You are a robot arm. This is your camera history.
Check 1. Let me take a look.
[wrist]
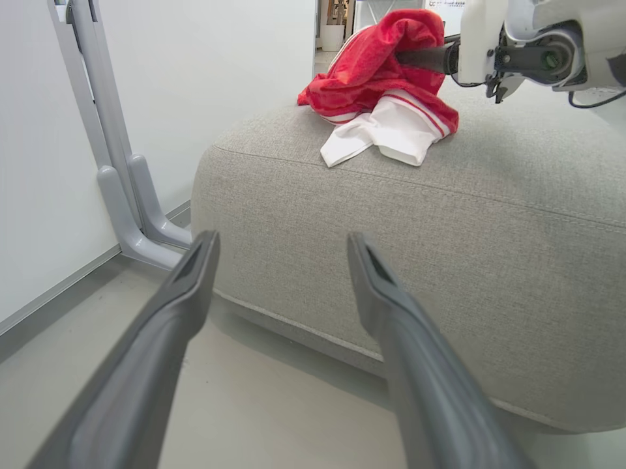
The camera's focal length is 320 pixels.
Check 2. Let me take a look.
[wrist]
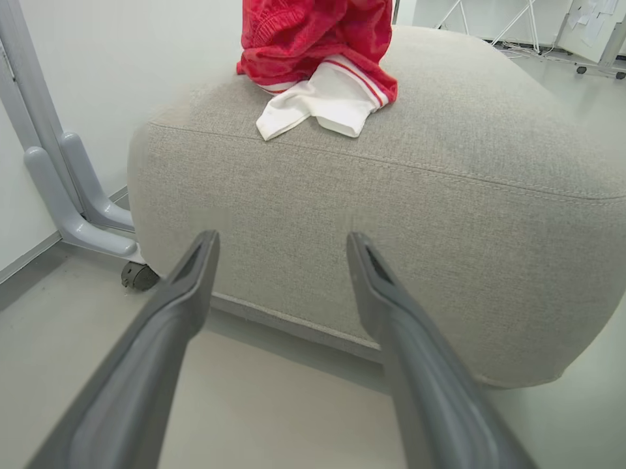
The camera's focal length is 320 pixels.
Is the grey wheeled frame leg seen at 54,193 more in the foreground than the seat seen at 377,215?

No

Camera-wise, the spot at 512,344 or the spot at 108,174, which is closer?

The spot at 512,344

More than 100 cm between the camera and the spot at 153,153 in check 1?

No

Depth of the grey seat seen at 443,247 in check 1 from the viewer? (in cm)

Approx. 29.3 cm

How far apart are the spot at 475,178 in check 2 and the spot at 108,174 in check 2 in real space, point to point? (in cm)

Approx. 63.0 cm

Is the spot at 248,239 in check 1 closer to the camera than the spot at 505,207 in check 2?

No

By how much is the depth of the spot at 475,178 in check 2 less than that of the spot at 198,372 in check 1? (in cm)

18.6 cm

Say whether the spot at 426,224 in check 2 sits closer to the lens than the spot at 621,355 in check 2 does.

Yes

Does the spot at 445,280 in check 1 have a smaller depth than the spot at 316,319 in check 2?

Yes

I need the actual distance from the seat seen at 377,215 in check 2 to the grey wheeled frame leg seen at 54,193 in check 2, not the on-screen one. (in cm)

Approx. 52.6 cm

